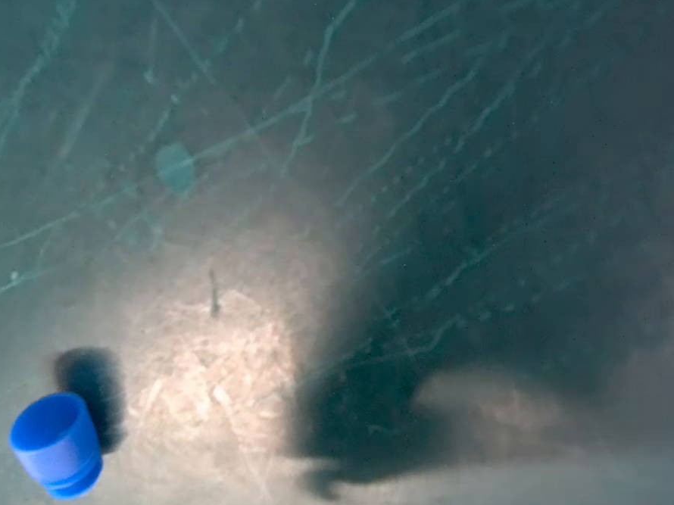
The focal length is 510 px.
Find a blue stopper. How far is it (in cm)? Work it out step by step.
Location: (54, 434)
Opposite edges: (39, 400), (74, 497)
Apparent size = sqrt((74 - 39)^2 + (497 - 400)^2) = 103 px
True size ≈ 2.2 cm
Distance from the camera = focal length * true size / apparent size = 510 * 2.2 / 103 = 10.9 cm
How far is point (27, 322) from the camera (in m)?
0.11
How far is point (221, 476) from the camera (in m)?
0.12
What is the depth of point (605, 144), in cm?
6.6
